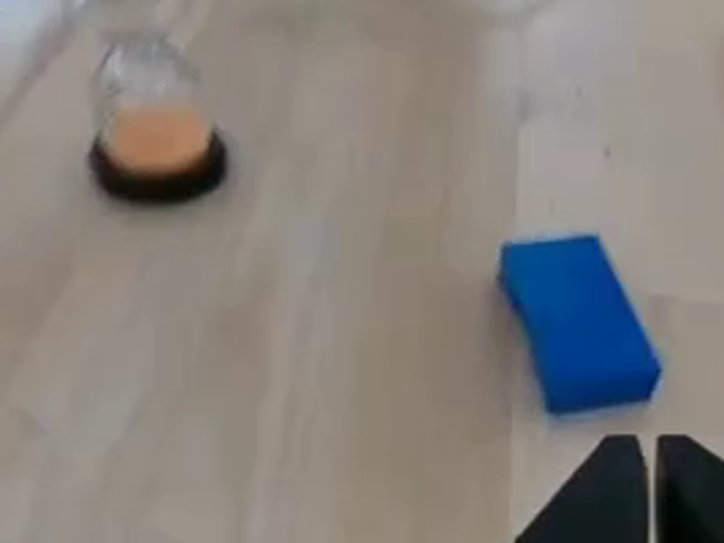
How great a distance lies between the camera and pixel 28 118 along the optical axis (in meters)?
0.36

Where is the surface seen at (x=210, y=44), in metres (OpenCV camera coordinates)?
(-0.061, -0.096, 0.406)

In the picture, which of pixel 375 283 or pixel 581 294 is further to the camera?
pixel 375 283

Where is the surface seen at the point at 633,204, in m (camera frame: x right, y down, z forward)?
(0.104, -0.026, 0.328)

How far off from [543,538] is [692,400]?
8.06 inches

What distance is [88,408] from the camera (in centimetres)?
26.3

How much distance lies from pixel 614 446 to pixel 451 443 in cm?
15.5

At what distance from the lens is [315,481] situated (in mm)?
242

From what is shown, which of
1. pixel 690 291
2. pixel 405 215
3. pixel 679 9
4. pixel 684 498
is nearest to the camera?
pixel 684 498

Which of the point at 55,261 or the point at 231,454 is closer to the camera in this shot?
the point at 231,454

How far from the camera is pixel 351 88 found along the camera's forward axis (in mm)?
384

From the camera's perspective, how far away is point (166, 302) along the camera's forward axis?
0.961 feet

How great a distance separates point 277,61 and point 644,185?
16.6 centimetres

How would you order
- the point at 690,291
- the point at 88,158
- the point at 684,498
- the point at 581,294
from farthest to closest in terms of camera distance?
the point at 88,158 → the point at 690,291 → the point at 581,294 → the point at 684,498

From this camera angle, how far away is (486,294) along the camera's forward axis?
0.961 feet

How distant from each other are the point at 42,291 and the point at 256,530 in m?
0.11

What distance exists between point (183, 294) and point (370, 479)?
91 millimetres

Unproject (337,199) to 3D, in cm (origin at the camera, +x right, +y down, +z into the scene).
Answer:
(-0.7, -2.6, 33.1)

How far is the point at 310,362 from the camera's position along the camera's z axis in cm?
27.4

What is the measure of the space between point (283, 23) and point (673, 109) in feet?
0.59

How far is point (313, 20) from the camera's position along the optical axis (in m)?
0.42

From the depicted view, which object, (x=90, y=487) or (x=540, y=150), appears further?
(x=540, y=150)

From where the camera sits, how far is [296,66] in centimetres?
39.5
